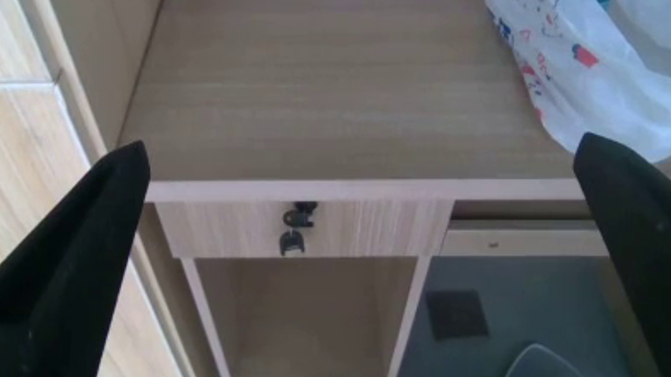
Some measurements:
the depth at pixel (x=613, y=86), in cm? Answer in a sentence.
Pixel (x=613, y=86) has a depth from the camera of 46.0 centimeters.
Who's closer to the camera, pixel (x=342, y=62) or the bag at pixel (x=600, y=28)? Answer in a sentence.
In the depth comparison of pixel (x=342, y=62) and the bag at pixel (x=600, y=28), the closer one is the bag at pixel (x=600, y=28).
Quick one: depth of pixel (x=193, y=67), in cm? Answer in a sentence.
In this image, the depth of pixel (x=193, y=67) is roughly 57.3 centimeters.
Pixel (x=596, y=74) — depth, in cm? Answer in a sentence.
From the lens, pixel (x=596, y=74) is about 46.3 centimeters away.
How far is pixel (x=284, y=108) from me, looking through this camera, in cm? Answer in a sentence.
From the viewpoint of this photo, pixel (x=284, y=108) is 54.1 centimeters away.
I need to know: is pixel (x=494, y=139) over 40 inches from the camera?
No
